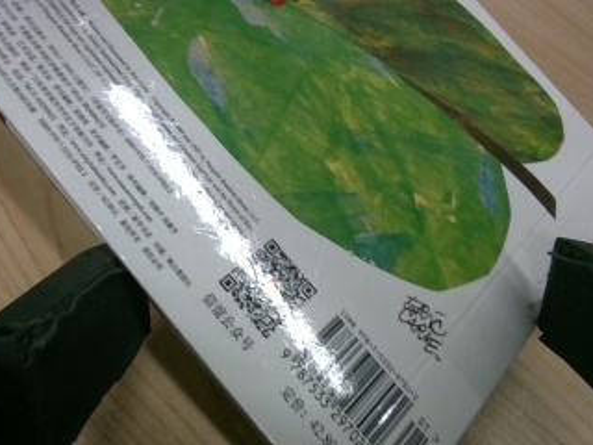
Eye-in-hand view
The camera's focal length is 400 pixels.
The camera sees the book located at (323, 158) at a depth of 86 millimeters.
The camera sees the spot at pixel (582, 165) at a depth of 102 millimeters.
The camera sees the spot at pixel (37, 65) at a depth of 79 millimeters.
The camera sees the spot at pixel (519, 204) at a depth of 100 millimeters.
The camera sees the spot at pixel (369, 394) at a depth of 68 millimeters.
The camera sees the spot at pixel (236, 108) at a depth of 85 millimeters.
